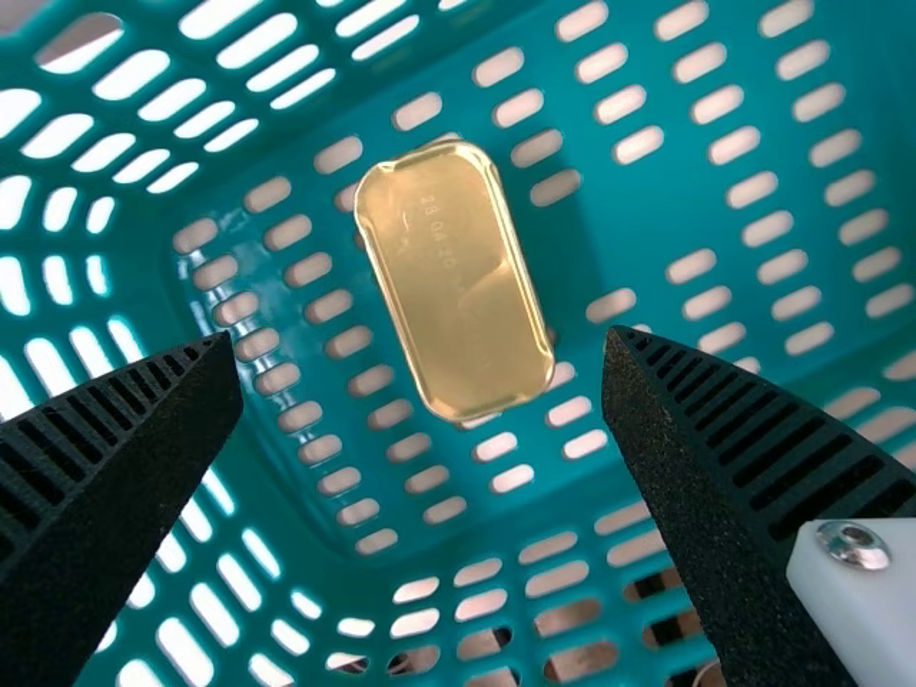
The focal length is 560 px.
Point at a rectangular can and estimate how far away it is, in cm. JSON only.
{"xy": [434, 222], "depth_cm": 18.0}
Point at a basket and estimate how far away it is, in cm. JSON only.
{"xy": [702, 156], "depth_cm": 21.4}
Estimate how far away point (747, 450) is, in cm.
8.4
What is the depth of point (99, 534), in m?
0.08
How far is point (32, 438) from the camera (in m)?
0.09
